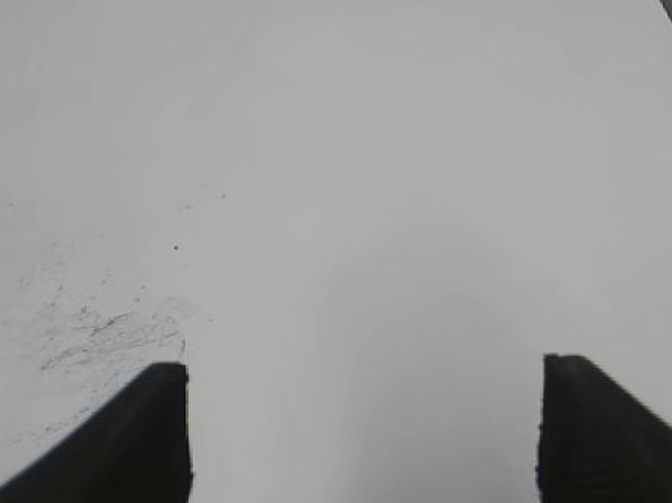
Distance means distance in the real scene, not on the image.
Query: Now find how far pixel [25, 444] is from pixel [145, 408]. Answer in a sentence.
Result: The direct distance between pixel [145, 408] and pixel [25, 444] works out to 300 mm.
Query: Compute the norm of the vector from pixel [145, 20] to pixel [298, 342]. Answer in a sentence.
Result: The real-world distance between pixel [145, 20] and pixel [298, 342] is approximately 301 mm.
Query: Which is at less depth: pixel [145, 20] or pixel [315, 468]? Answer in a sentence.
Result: In this photo, of pixel [145, 20] and pixel [315, 468], the one closer to the camera is pixel [315, 468].
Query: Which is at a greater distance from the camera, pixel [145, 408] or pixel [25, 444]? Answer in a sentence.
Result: Of pixel [145, 408] and pixel [25, 444], the more remote from the camera is pixel [25, 444].
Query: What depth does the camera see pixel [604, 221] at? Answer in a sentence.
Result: Judging by eye, pixel [604, 221] is 420 mm from the camera.
